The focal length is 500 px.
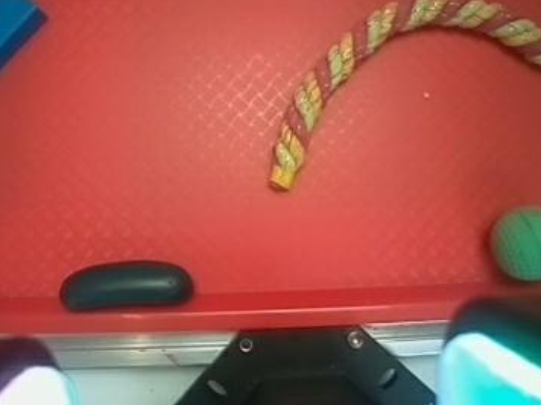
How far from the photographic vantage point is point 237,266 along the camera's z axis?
313mm

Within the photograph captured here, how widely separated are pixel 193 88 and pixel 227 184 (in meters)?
0.065

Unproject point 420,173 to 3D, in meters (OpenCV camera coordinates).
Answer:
(0.095, -0.018, 0.319)

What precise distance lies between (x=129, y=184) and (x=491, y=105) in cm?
23.8

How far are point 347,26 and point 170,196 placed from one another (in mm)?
158

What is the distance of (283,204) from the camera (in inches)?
12.44

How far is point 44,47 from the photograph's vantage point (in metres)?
0.320

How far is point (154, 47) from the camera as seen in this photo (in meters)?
0.321

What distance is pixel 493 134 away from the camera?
12.64 inches

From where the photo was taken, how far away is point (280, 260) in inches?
12.34

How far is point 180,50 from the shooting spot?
32.1 cm

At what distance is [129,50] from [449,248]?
0.240 metres

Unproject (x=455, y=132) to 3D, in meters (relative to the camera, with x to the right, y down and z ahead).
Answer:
(0.119, -0.045, 0.321)

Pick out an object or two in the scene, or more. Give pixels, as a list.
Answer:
- multicolored rope [380,25]

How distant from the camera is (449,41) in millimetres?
324
